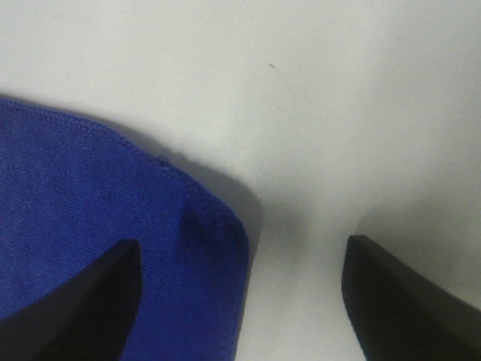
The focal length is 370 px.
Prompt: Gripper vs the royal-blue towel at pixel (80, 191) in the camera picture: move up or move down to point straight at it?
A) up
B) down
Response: A

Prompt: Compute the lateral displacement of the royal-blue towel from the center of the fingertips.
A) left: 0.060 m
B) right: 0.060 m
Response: A

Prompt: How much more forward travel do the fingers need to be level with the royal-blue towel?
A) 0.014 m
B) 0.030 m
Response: B

